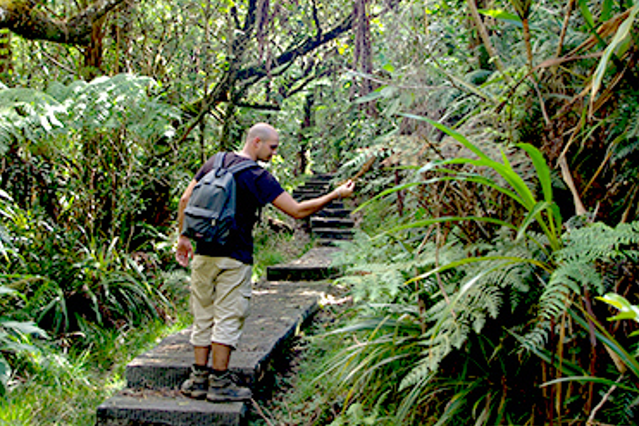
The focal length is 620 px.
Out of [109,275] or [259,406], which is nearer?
[259,406]

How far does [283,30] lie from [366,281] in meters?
6.49

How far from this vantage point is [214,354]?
3588 millimetres

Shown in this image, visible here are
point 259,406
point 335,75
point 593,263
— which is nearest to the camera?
point 593,263

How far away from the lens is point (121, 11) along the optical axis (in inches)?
267

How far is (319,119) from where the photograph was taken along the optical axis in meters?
13.5

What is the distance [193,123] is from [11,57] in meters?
2.23

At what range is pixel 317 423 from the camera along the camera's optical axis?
3.44 m

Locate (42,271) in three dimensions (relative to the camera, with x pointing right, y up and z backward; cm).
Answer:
(-228, -48, -507)

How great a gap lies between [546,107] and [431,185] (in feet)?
1.96

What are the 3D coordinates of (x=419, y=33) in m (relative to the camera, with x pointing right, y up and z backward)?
(0.56, 1.01, -3.51)

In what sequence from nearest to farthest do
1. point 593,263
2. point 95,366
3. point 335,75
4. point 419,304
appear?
point 593,263 < point 419,304 < point 95,366 < point 335,75

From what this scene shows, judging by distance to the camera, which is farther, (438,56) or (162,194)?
(162,194)

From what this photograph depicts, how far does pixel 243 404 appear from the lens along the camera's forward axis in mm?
3538

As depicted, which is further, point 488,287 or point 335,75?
point 335,75

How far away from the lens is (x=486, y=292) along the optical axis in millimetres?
2304

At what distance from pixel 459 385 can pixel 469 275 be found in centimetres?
50

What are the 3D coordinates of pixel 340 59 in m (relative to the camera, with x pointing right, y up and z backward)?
(0.32, 2.41, -9.73)

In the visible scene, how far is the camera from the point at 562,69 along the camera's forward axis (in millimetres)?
2464

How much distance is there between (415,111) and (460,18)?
2.46ft

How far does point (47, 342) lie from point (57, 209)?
138 cm

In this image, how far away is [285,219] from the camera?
36.9 ft

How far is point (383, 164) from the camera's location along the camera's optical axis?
2742mm
